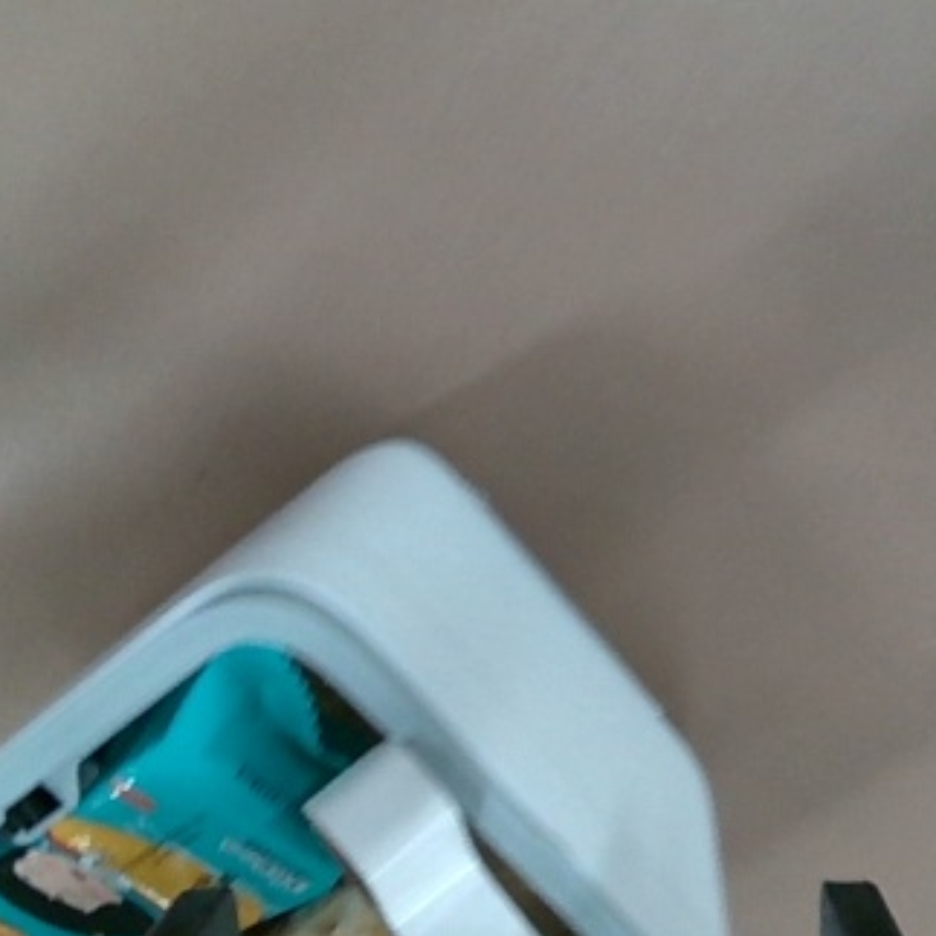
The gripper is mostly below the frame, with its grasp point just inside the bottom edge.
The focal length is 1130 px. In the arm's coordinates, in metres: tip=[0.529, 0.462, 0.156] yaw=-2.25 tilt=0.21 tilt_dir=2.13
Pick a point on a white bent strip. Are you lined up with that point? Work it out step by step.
White bent strip: at (430, 922)
Going straight down, the gripper lands at: (553, 787)
Error right in the picture ≈ -0.019 m
Error up in the picture ≈ -0.013 m
Picture right, in the arm's axes = (cos(yaw), sin(yaw)) = (cos(-2.25), sin(-2.25)) = (-0.628, -0.778)
Picture up, in the arm's axes = (-sin(yaw), cos(yaw)) = (0.778, -0.628)
Move = error right × picture right + error up × picture up = -0.019 × (-0.628, -0.778) + (-0.013) × (0.778, -0.628) = (0.002, 0.023) m
New position = tip + move = (0.529, 0.462) + (0.002, 0.023) = (0.531, 0.485) m
Distance to move = √(0.002² + 0.023²) = 0.023 m
Lined up (within 0.02 m)? 0.023 ≥ 0.02, so no
